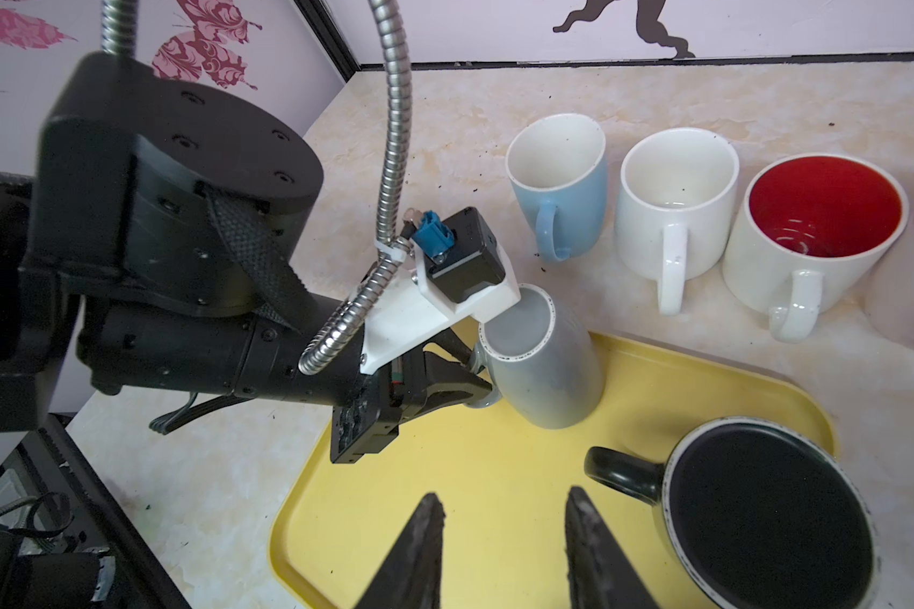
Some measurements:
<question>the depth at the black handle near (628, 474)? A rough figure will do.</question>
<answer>20 centimeters</answer>
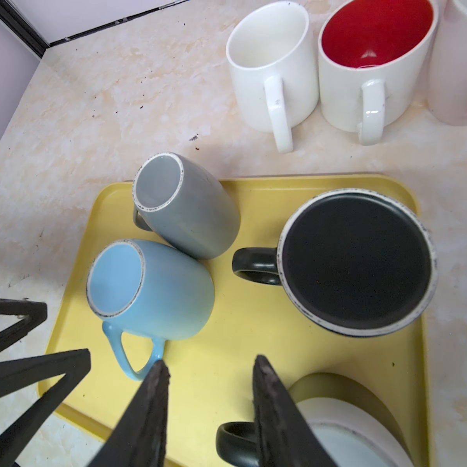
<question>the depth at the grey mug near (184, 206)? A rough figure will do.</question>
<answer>22 centimeters</answer>
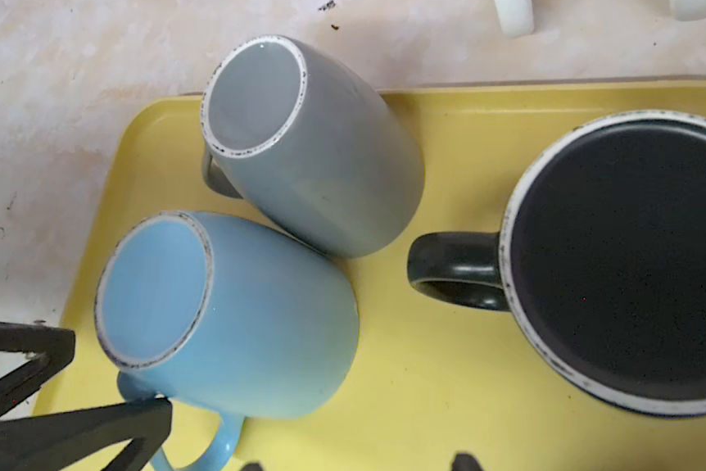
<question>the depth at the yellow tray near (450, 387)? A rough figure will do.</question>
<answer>25 centimeters</answer>
